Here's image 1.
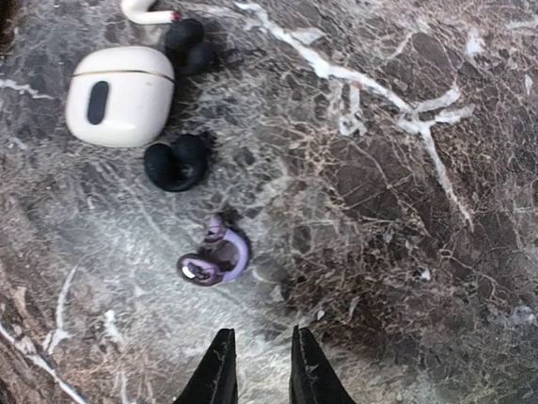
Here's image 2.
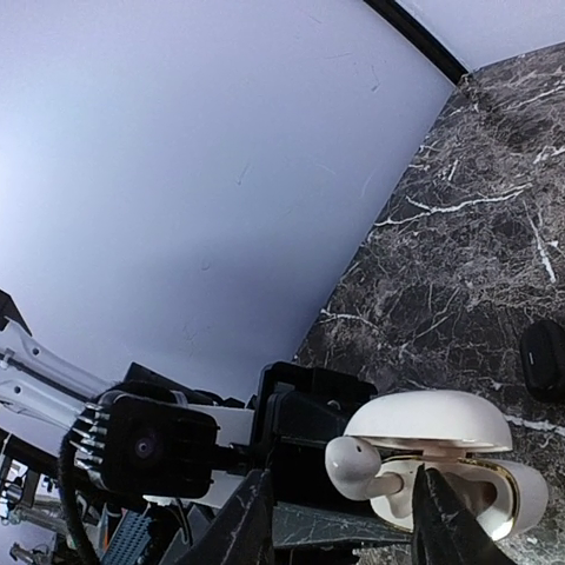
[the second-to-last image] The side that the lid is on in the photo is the left.
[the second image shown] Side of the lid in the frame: right.
